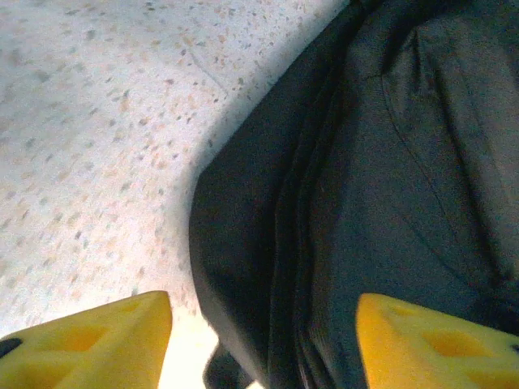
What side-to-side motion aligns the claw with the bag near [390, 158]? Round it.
It's 3 inches right.
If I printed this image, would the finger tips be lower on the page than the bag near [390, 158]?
Yes.
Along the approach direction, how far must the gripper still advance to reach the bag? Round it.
5 inches in the pointing direction.
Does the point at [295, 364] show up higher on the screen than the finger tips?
No.
